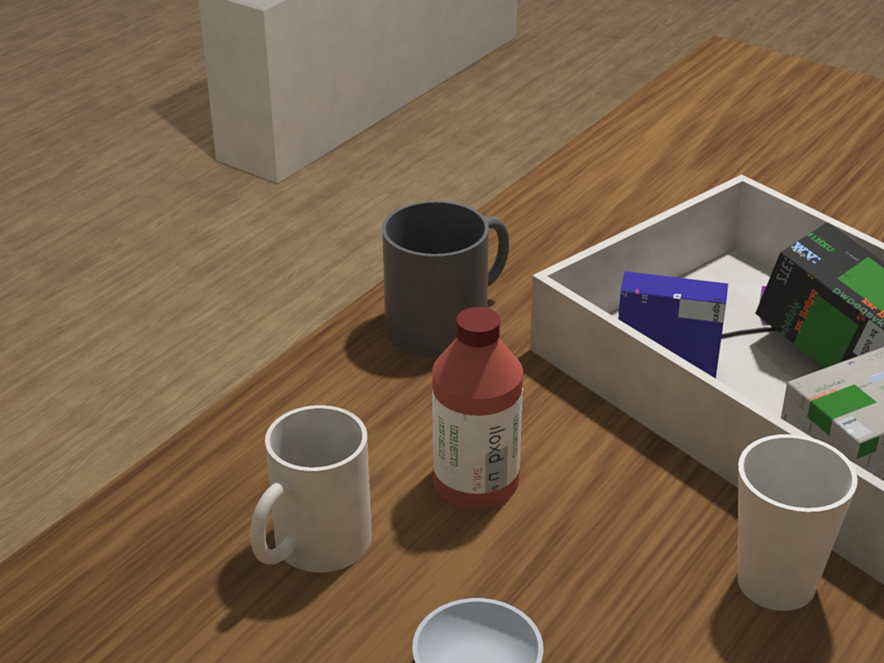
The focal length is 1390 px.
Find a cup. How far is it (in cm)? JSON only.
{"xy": [786, 533], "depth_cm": 88.7}
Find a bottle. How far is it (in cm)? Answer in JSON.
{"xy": [476, 415], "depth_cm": 97.0}
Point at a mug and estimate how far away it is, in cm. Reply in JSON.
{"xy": [436, 279], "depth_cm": 112.8}
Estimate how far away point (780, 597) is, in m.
0.929
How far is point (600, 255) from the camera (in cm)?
117.3
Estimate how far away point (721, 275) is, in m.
1.268
